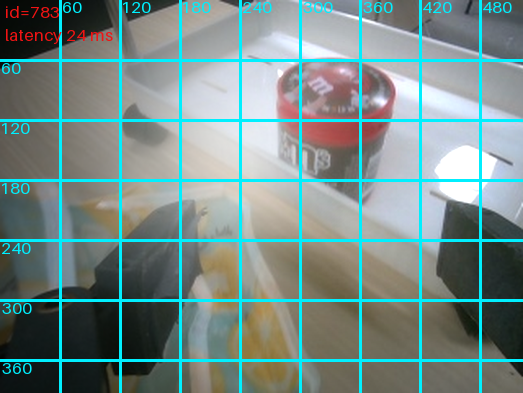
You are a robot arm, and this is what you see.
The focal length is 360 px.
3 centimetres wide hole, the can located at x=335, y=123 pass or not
nope
